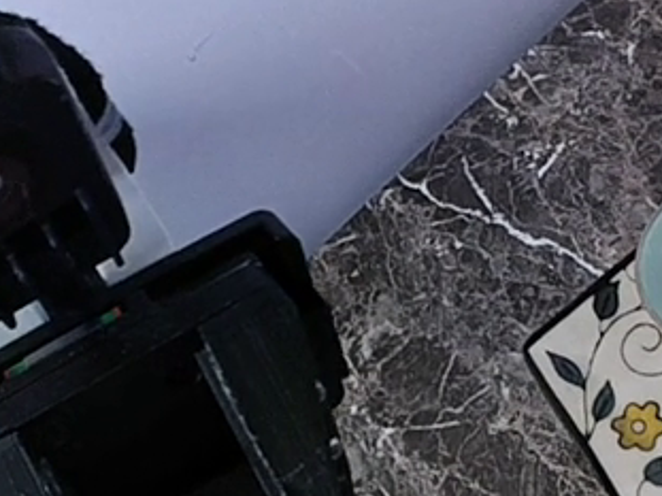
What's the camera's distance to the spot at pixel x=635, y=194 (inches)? 20.7
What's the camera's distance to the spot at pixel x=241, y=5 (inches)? 24.6
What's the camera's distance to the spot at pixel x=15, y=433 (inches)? 5.2
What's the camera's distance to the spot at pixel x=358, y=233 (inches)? 27.5
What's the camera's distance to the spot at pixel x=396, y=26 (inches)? 27.1
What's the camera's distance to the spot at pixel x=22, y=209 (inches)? 4.0
